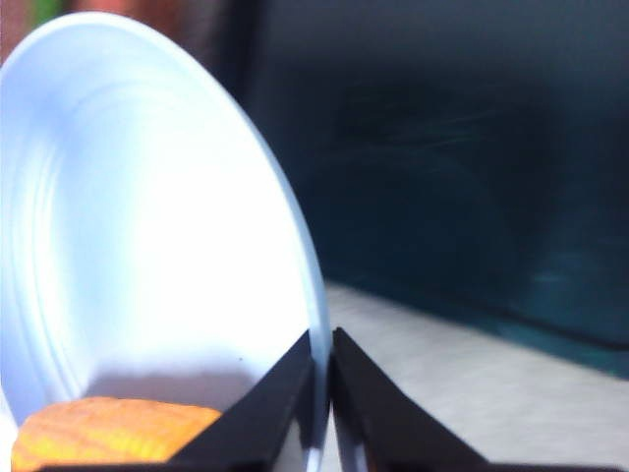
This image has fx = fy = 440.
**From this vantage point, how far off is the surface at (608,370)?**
about 17.3 centimeters

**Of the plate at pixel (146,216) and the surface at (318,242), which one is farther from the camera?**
the surface at (318,242)

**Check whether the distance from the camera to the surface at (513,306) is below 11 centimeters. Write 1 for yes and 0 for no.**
0

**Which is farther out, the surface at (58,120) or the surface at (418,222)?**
the surface at (418,222)

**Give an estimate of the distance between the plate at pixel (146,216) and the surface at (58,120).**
about 5.4 centimeters

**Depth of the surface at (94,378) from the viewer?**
about 19.9 centimeters

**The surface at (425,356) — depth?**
about 21.5 centimeters

